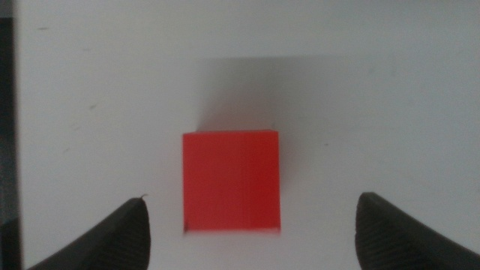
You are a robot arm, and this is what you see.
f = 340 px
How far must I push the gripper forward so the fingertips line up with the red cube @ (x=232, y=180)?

0.058 meters

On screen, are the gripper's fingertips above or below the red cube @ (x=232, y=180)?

below

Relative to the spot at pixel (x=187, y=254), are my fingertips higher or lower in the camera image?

higher

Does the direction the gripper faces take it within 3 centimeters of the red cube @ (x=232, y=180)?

yes

